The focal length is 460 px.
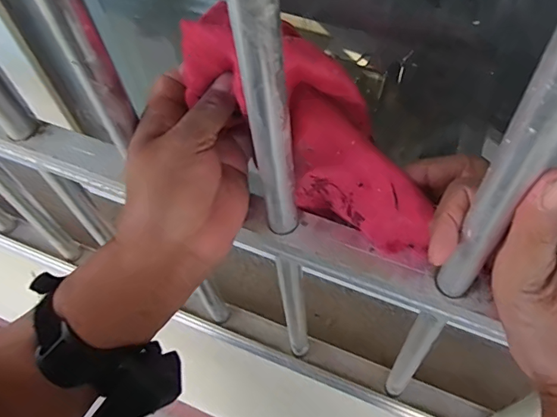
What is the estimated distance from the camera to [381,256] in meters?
0.322

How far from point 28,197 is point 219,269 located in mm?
275

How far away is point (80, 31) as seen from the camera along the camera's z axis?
25.7cm

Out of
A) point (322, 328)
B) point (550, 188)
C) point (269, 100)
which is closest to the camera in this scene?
point (550, 188)

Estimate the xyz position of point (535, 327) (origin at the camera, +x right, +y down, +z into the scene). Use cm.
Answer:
(13.0, 5.9, 22.2)

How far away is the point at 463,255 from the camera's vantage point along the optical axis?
26.9 centimetres

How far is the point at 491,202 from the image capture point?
21.8cm

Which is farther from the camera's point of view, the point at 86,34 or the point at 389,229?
the point at 389,229

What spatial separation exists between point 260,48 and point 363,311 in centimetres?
52.9

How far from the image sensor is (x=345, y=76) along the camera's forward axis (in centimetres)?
31.6

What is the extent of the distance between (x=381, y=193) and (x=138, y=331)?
18.4 centimetres

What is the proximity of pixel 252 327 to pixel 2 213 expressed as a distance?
43.5 centimetres

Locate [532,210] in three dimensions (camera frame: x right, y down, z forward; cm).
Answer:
(11.7, 0.1, 19.7)

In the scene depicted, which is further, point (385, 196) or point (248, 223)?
point (248, 223)

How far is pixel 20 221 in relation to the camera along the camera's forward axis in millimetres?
795

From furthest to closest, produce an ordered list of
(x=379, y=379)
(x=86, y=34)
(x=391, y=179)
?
(x=379, y=379) → (x=391, y=179) → (x=86, y=34)

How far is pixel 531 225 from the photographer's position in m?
0.200

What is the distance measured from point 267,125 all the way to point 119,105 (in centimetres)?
12.8

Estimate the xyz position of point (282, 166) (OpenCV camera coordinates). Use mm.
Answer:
(4, -26, 277)

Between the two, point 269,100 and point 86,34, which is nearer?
point 269,100

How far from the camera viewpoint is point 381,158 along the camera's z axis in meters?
0.291

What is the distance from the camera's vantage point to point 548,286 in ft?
0.710

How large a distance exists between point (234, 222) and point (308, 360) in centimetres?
36.1
